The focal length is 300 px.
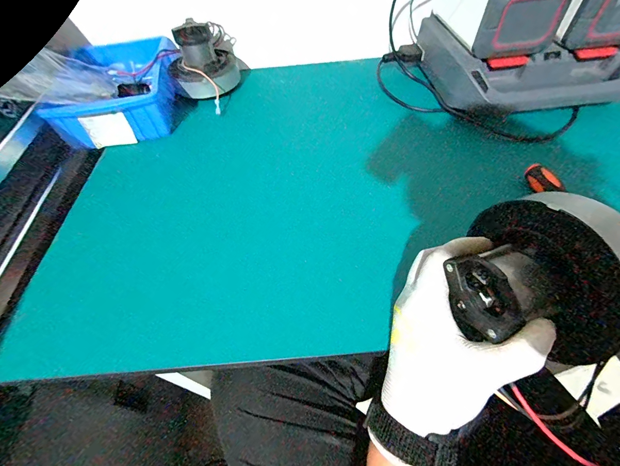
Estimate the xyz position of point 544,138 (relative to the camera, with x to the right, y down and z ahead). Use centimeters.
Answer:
(35.7, -14.3, 45.4)

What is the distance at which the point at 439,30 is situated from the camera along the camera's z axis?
0.52 meters

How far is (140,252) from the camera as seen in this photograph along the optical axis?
48.6 centimetres

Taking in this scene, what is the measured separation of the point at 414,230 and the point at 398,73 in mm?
301

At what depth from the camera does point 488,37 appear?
43.2 cm

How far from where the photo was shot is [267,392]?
0.34 m

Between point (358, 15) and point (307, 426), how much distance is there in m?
0.83

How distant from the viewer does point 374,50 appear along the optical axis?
74.6 centimetres

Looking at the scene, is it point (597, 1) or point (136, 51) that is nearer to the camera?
point (597, 1)

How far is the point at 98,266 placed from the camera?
0.44 meters

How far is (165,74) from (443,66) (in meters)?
0.49

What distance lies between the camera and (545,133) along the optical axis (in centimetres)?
45.4

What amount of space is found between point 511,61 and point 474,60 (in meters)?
0.05

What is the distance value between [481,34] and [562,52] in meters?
0.15

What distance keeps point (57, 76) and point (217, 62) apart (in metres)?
0.25

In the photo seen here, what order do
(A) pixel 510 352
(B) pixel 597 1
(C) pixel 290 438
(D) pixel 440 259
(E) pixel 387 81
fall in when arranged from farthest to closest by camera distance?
(E) pixel 387 81, (B) pixel 597 1, (C) pixel 290 438, (D) pixel 440 259, (A) pixel 510 352

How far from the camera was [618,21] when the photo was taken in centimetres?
41.6

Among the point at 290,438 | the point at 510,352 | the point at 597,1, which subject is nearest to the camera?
the point at 510,352

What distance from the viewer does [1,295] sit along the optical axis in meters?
0.41

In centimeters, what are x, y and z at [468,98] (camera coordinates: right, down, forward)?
(24.5, -20.8, 46.3)

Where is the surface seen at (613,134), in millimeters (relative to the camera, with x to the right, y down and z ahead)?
(451, -147, 445)

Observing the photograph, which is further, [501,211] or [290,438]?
[290,438]
